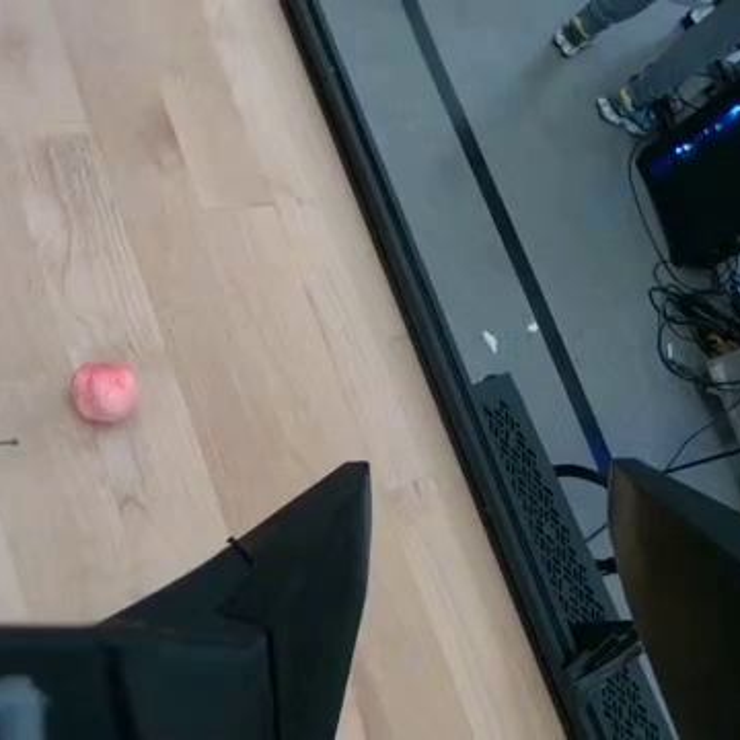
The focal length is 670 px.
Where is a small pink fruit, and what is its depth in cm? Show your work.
Location: (103, 387)
Opposite edges: (70, 392), (136, 392)
Apparent size = 136 − 70 = 66 px
Physical size ≈ 3.0 cm
Depth = focal length × physical size / apparent size = 670 × 3.0 / 66 = 30.5 cm
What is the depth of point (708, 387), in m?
2.08
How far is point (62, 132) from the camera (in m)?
0.36
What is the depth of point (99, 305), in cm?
34.2
